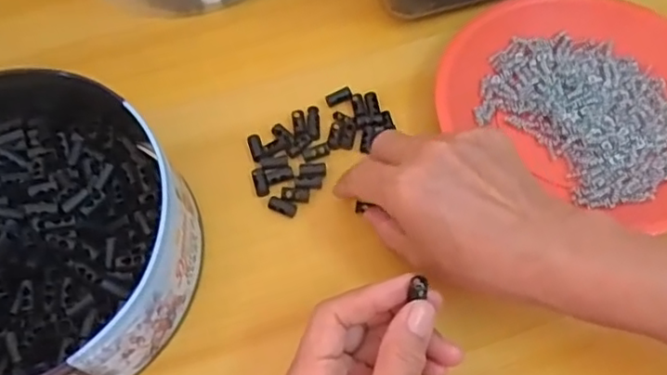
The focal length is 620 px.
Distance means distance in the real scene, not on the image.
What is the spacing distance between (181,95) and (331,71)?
0.108 metres

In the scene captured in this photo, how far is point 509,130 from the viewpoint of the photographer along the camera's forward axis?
429 mm

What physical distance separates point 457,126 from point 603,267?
152 mm

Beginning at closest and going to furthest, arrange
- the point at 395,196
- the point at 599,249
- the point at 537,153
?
the point at 599,249 < the point at 395,196 < the point at 537,153

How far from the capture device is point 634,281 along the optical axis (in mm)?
280

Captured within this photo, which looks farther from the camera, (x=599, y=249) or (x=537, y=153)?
(x=537, y=153)

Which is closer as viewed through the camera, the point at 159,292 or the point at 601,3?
the point at 159,292

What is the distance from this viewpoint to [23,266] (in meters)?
0.358

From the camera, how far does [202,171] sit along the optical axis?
415 mm

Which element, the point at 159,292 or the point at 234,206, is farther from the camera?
the point at 234,206

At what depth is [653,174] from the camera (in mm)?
403

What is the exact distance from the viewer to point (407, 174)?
1.049 ft

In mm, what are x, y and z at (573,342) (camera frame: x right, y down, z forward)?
(139, 90, 360)

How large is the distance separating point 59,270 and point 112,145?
3.63 inches

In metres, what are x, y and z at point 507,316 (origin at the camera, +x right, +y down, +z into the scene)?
(0.097, 0.072, 0.348)

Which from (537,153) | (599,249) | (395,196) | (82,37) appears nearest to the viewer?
(599,249)

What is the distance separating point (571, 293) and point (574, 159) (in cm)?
14.6

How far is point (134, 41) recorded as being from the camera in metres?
0.467

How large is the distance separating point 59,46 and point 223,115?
0.138 m

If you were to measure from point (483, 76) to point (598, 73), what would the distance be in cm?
8.1

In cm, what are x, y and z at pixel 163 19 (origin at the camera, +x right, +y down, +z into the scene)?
(-13.1, -13.1, 48.3)

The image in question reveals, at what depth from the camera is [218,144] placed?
42.5 cm

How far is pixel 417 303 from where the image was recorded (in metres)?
0.308
